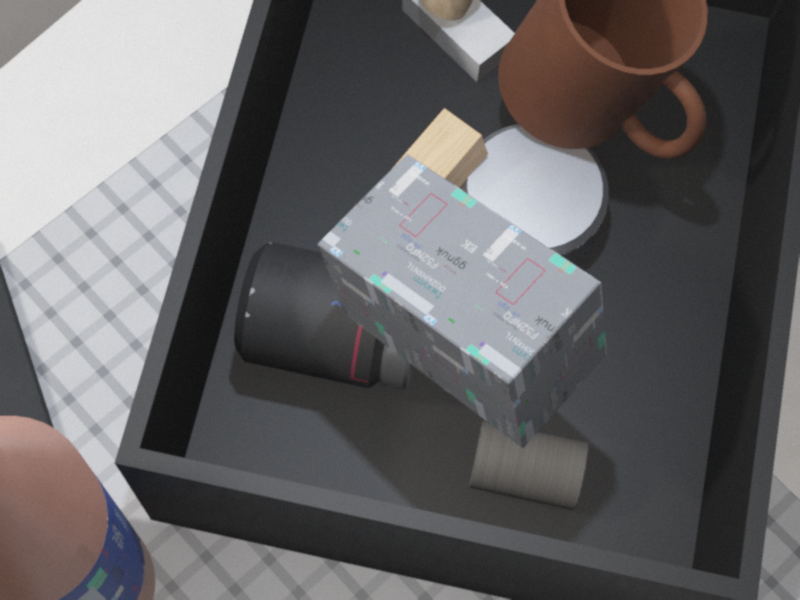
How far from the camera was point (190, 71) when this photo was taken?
0.868m

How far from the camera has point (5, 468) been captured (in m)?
0.527

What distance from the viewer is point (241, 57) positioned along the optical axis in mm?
735

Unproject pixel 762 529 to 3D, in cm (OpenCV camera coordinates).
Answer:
(16.7, 10.5, 65.0)

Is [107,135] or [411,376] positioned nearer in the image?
[411,376]

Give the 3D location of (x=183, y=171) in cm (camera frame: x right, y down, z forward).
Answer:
(-12.9, -7.7, 84.3)

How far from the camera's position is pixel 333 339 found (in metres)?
0.740

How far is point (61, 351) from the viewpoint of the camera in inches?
31.50

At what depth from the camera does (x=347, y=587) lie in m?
0.755

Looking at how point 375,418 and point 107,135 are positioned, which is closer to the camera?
point 375,418

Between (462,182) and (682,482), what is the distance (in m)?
0.207

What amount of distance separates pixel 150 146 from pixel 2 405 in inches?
7.06

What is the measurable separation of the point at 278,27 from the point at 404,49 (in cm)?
11.3

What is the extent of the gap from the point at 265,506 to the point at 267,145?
24.7cm

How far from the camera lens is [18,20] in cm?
120.3

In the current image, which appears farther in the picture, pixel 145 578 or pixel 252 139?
pixel 252 139

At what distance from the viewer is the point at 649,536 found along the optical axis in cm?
76.6
